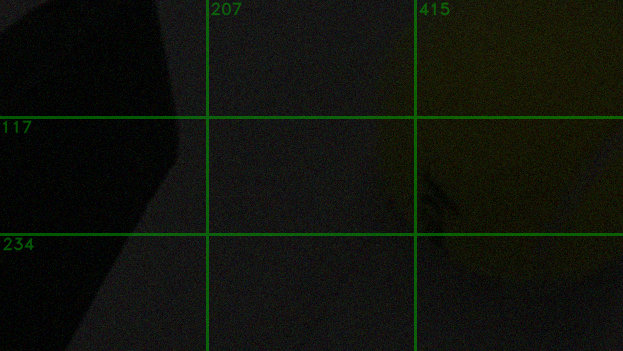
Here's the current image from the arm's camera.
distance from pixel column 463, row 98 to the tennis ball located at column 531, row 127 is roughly 0.5 inches
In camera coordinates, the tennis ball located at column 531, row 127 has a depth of 5.3 inches.
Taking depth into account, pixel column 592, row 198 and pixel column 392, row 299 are 2.4 inches apart.
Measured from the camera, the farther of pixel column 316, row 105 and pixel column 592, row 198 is pixel column 316, row 105.
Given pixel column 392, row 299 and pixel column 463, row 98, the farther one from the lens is pixel column 392, row 299.
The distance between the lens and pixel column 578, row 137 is 5.2 inches.
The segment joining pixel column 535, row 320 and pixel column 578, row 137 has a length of 2.6 inches.
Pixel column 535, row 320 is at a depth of 7.2 inches.
